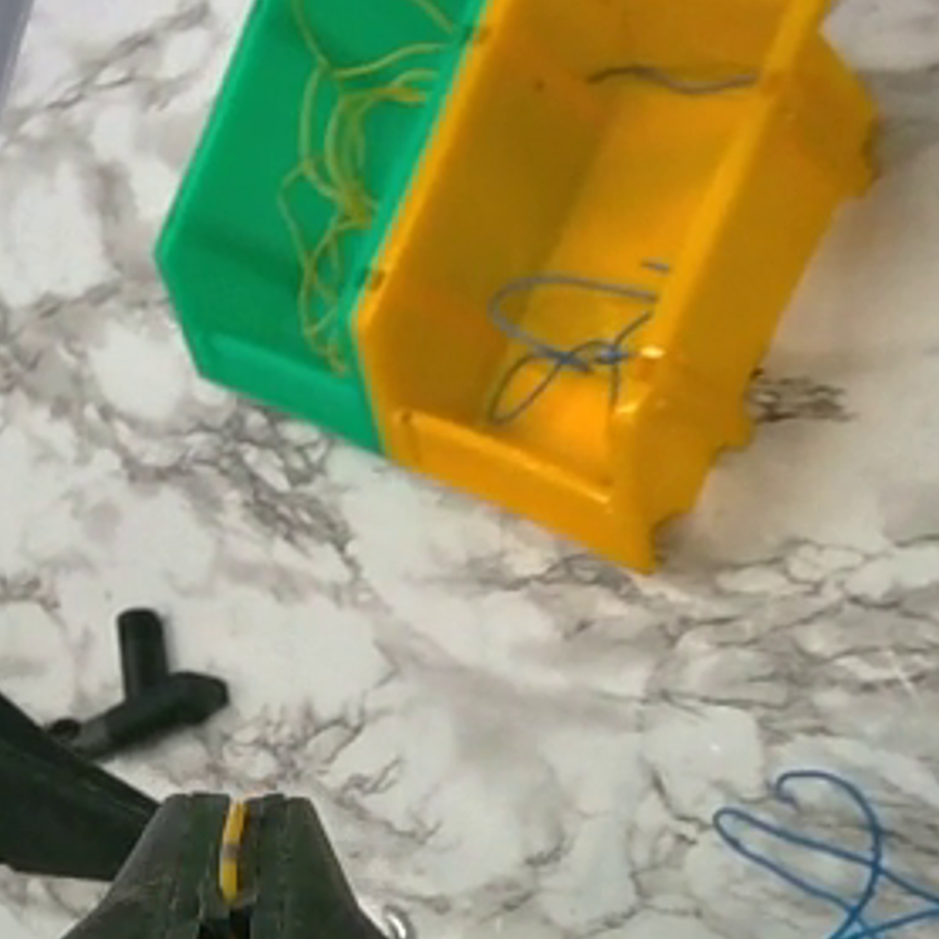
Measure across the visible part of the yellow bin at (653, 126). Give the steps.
Physical size ≈ 13.1 cm
Edges: (433, 132), (789, 296)
Apparent size = √((789 - 433)² + (296 - 132)²) = 392 px
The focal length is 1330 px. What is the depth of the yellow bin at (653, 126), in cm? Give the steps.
Distance = focal length · physical size / apparent size = 1330 · 13.1 / 392 = 44.4 cm
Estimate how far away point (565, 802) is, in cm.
47.4
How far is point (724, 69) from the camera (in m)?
0.452
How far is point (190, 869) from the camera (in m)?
0.112
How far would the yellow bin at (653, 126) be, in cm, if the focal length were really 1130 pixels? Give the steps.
Distance = focal length · physical size / apparent size = 1130 · 13.1 / 392 = 37.8 cm
